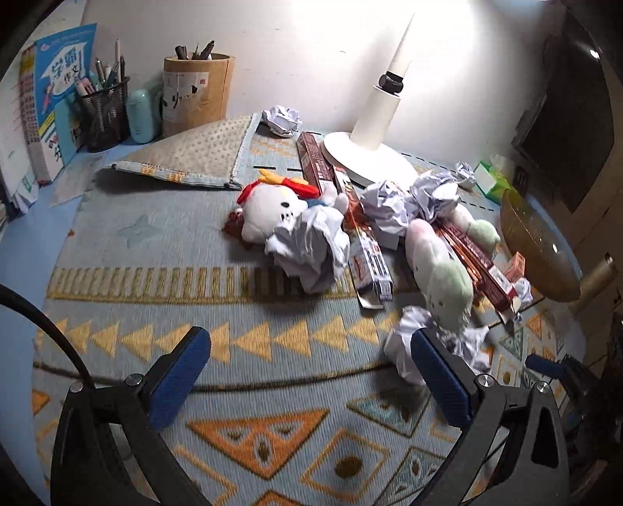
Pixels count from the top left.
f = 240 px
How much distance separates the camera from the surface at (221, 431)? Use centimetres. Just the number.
10.4

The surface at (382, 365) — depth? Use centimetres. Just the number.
15.6

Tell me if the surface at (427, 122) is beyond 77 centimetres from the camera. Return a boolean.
False

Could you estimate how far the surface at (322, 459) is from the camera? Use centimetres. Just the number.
10.7

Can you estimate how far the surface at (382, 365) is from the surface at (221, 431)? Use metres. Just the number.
0.117

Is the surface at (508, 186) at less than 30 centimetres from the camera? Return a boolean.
False

